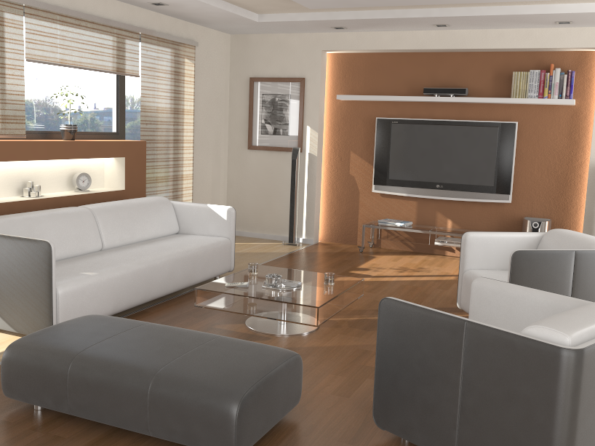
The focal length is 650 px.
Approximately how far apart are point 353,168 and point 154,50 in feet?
8.82

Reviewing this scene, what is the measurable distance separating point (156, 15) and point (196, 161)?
1.72 m

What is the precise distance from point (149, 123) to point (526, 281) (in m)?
4.15

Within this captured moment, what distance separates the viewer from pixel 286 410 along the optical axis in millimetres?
3007

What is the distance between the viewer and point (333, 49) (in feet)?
24.5

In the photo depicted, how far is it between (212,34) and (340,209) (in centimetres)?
259

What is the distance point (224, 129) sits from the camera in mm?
8083

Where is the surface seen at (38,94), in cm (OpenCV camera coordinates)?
(-225, -112, 565)

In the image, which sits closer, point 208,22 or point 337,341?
point 337,341

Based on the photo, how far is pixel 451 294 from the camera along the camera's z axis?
5.65 meters

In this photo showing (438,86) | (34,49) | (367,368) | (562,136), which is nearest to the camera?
(367,368)

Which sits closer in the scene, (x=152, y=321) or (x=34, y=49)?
(x=152, y=321)

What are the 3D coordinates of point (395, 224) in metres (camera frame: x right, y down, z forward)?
(1.11, 0.02, 7.29)

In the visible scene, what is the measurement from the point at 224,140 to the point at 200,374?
223 inches

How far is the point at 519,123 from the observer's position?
6.98 meters

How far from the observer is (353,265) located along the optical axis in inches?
265

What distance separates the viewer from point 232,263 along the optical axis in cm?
593

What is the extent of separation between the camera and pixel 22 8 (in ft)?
16.7

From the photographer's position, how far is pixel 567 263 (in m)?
4.25

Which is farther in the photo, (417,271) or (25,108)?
(417,271)

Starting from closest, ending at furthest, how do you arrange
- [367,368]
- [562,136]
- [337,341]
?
[367,368] → [337,341] → [562,136]

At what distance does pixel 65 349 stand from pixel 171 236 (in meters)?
2.98

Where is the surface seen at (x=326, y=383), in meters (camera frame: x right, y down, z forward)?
(0.16, 0.88, 3.57)
